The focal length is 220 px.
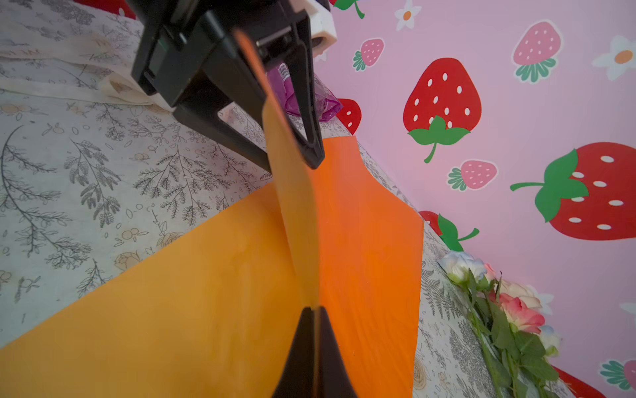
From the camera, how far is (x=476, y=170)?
0.527 meters

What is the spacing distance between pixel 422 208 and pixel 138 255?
2.008 feet

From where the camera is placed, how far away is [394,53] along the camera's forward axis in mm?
596

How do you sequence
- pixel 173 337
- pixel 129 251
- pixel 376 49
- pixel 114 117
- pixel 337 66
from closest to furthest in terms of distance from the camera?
pixel 173 337 → pixel 129 251 → pixel 114 117 → pixel 376 49 → pixel 337 66

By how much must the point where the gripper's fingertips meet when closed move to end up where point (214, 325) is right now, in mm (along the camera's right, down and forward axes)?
(-89, 61, 108)

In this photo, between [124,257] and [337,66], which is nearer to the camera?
[124,257]

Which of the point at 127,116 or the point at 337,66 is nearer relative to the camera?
the point at 127,116

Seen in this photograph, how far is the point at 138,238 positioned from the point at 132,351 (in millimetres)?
92

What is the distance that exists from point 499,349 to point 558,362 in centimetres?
24.0

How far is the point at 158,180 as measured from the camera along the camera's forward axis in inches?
10.37

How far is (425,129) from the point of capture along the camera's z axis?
580 millimetres

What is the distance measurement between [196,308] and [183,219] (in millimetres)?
94

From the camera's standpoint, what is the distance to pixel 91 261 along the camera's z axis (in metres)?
0.188

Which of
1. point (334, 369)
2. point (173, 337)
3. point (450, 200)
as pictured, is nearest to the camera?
point (334, 369)

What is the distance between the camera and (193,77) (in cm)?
11.4

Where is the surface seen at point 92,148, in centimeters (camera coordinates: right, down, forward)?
(-24.4, -4.7, 24.6)

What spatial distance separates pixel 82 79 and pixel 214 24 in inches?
13.25

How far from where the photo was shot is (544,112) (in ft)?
1.452

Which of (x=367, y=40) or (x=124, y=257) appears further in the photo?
(x=367, y=40)

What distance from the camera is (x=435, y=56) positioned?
541mm

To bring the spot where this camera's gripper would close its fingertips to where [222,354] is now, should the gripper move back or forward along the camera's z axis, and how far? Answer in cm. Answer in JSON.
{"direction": "forward", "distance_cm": 9.8}

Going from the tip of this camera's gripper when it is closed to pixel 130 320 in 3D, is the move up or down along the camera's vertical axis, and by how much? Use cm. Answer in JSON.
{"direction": "down", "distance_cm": 4.3}

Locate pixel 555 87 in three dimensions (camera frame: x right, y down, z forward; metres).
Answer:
(0.464, -0.192, 0.429)

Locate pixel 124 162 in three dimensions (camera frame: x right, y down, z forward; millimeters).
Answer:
(-217, -34, 255)

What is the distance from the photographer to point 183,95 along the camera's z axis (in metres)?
0.124

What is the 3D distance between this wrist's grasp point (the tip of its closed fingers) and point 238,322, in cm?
15.2

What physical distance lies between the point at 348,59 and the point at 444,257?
22.41 inches
